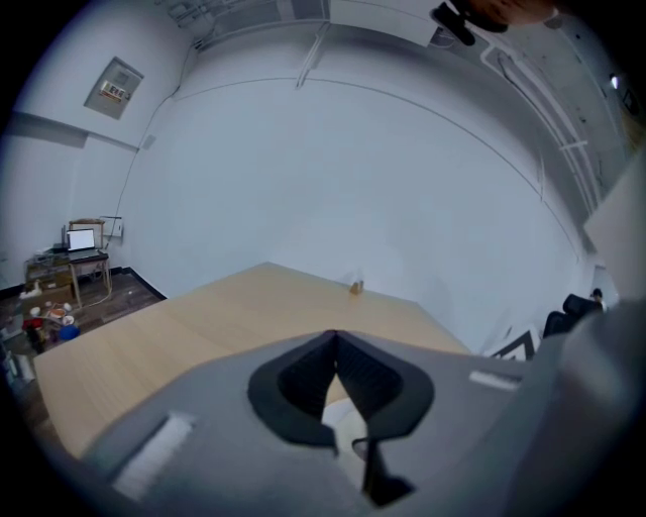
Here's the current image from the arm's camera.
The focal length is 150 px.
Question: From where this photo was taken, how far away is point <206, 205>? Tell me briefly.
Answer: Roughly 83.1 cm.

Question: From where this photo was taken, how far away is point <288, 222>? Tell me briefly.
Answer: Roughly 83.7 cm.

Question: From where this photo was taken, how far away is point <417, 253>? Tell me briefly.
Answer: Roughly 82.7 cm.

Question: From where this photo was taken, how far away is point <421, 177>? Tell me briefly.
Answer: Roughly 76.5 cm.

